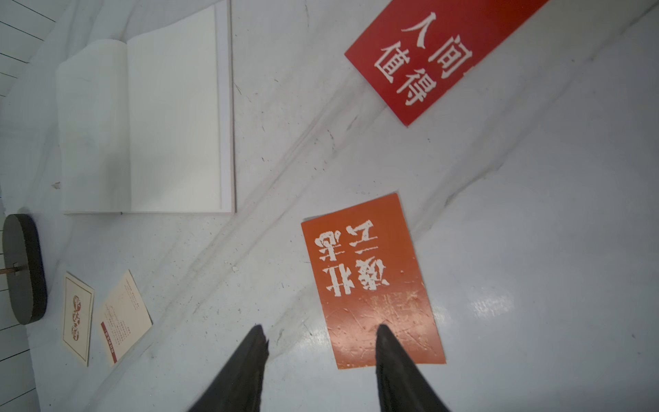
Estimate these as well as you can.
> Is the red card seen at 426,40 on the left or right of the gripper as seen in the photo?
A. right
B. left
A
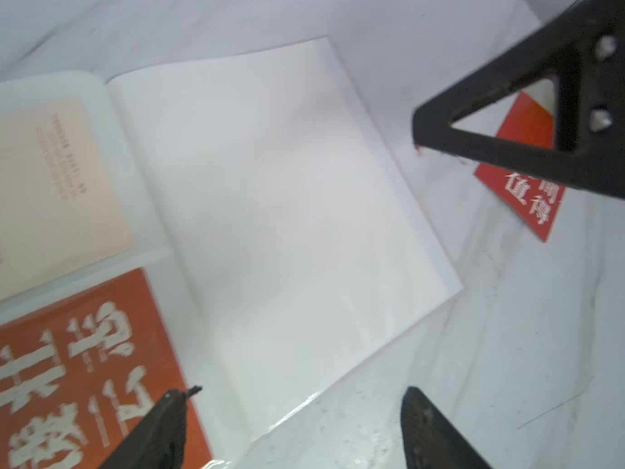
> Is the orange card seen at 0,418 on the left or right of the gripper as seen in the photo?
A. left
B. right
A
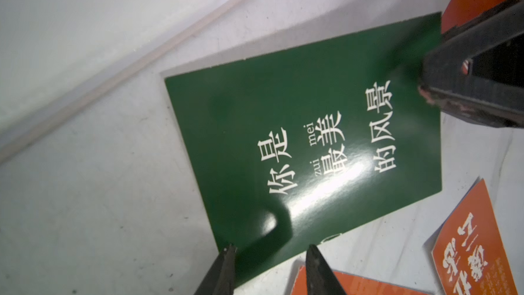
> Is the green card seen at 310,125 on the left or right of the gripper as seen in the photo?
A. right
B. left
A
